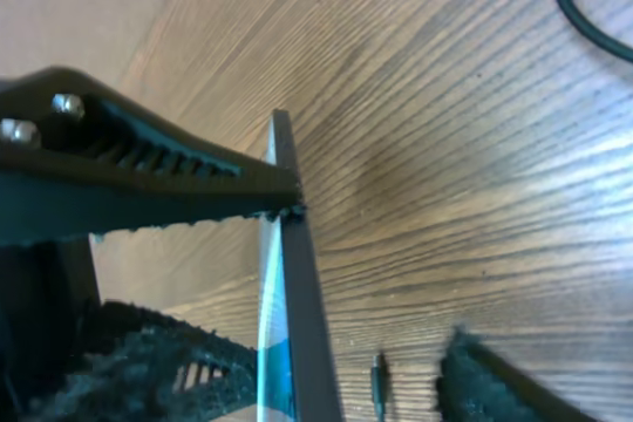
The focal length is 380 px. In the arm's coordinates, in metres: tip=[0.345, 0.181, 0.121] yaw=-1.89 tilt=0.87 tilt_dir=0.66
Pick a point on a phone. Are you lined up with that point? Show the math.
Phone: at (292, 306)
Where the gripper would land if lowered vertically: (502, 282)
Error right in the image ≈ 0.008 m (as if seen from straight overhead; perspective puts the point's pixel left of the landing spot)
Error up in the image ≈ 0.014 m (as if seen from straight overhead; perspective puts the point's pixel below the landing spot)
Image right, in the arm's axes = (cos(yaw), sin(yaw)) = (cos(-1.89), sin(-1.89)) = (-0.314, -0.949)
Image up, in the arm's axes = (-sin(yaw), cos(yaw)) = (0.949, -0.314)
Move = error right · image right + error up · image up = 0.008 · (-0.314, -0.949) + 0.014 · (0.949, -0.314) = (0.011, -0.012) m
Target = tip + move = (0.345, 0.181) + (0.011, -0.012) = (0.356, 0.169) m
Length of the move = √(0.011² + (-0.012)²) = 0.016 m
Lined up (within 0.02 m)? 0.016 < 0.02, so yes
